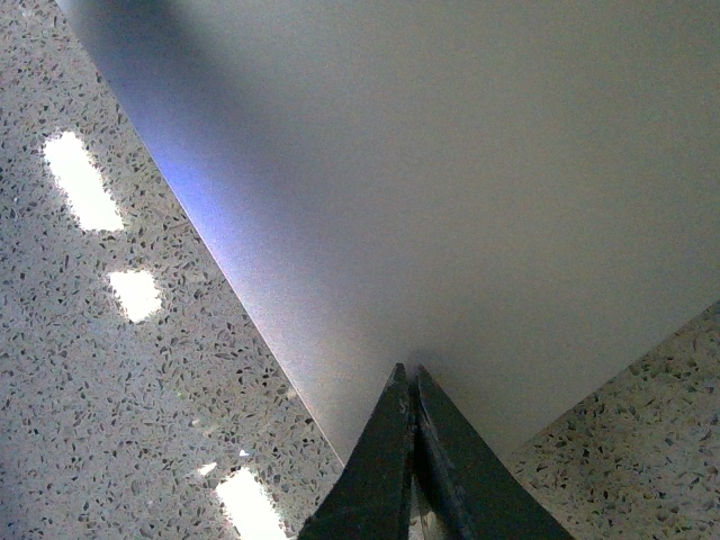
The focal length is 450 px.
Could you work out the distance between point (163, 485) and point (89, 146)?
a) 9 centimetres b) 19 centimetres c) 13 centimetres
c
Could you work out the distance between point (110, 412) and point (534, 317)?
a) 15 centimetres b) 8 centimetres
a
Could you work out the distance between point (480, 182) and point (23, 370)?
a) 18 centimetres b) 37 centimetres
a
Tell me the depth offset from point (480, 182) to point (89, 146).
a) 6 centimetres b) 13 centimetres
a
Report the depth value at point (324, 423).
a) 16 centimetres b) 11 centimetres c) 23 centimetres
b
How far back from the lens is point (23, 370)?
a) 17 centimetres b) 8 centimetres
a
